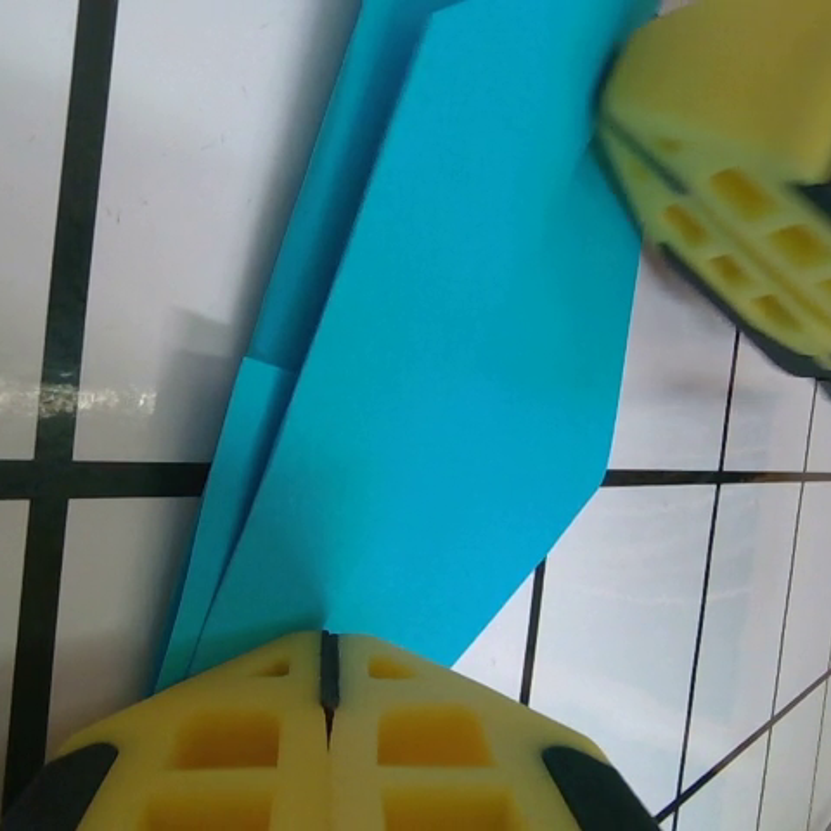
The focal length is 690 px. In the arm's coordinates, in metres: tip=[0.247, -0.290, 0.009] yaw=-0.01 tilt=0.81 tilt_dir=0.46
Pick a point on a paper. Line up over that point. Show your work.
Paper: at (461, 381)
Going straight down, the gripper lands at: (310, 659)
Offset right in the image: about 0.030 m
Offset up in the image: about 0.037 m
Image right, in the arm's axes = (cos(yaw), sin(yaw)) = (cos(-0.01), sin(-0.01)) = (1.000, -0.010)
Image up, in the arm's axes = (-sin(yaw), cos(yaw)) = (0.010, 1.000)
Move = offset right * image right + offset up * image up = 0.030 * (1.000, -0.010) + 0.037 * (0.010, 1.000) = (0.030, 0.037) m
Goal = tip + move = (0.247, -0.290) + (0.030, 0.037) = (0.277, -0.253) m
Distance to move = sqrt(0.030^2 + 0.037^2) = 0.048 m
Lined up already (within 0.02 m)? 0.048 >= 0.02, so no
